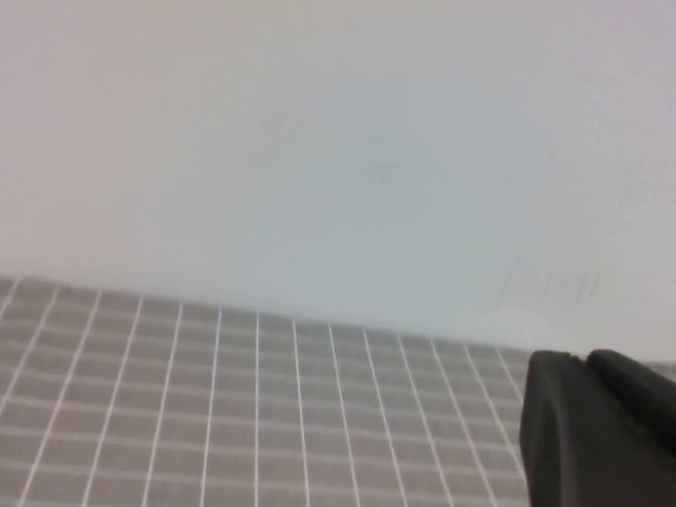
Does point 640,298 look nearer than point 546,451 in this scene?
No

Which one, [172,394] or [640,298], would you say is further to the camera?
[640,298]

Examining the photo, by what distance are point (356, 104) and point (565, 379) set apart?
0.634m

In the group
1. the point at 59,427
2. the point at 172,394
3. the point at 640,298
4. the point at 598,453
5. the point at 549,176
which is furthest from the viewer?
the point at 640,298

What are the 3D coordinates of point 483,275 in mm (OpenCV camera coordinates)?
(199, 18, 839)

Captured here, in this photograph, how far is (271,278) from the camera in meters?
0.816

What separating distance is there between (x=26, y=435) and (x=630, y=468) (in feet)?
2.012

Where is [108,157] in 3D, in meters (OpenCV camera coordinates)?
(-0.248, -0.115, 0.716)

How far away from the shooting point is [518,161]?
2.484 ft

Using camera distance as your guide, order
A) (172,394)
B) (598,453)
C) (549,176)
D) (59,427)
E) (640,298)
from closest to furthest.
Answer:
(598,453) → (59,427) → (172,394) → (549,176) → (640,298)

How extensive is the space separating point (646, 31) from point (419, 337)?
0.452m

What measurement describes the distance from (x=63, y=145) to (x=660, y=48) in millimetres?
661

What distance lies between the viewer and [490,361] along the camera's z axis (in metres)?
0.858

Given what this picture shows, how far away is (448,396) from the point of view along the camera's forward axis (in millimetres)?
774

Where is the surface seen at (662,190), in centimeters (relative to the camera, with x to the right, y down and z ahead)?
(40.9, -8.7, 79.7)

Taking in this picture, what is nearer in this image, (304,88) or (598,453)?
(598,453)

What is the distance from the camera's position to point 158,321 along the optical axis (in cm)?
77.7

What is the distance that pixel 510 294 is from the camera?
85.9 cm

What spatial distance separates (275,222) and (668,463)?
2.322ft

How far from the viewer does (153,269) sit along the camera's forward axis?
2.611ft

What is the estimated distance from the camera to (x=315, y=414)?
69.5cm

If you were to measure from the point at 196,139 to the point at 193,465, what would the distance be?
0.345 meters

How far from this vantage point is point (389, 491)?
0.622 meters
